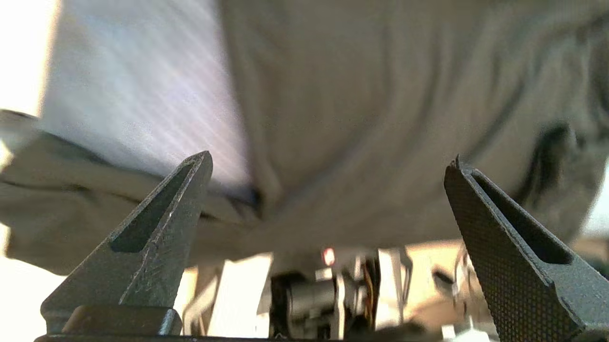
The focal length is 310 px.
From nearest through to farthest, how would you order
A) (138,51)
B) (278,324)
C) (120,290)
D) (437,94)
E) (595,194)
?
(120,290)
(138,51)
(437,94)
(595,194)
(278,324)

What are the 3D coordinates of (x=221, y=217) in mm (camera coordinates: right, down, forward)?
(-53, 27, 197)

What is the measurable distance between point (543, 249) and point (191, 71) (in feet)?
0.579

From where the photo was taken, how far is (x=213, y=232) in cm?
20.7

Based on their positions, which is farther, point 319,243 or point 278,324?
point 278,324

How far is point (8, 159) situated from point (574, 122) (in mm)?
503

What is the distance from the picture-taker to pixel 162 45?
0.557 ft

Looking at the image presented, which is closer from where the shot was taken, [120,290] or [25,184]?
[120,290]

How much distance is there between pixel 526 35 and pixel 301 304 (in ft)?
2.133

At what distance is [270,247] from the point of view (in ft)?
0.786

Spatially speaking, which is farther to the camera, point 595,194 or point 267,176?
point 595,194

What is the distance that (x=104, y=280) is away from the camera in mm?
67

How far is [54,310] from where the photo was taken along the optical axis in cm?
6.1

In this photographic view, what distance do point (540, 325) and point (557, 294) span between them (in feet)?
0.034

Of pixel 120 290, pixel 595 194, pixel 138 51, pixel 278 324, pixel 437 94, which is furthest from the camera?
pixel 278 324

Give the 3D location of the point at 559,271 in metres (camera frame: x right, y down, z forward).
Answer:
(0.058, 0.022, 0.070)

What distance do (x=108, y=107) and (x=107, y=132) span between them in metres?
0.015

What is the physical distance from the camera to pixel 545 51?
0.961 ft

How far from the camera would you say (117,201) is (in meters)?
0.186

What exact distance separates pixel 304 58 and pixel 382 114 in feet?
0.238

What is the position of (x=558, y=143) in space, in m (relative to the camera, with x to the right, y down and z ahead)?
(0.283, -0.037, 0.342)

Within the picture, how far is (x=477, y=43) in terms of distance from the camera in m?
0.250

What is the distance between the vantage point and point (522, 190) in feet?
1.140
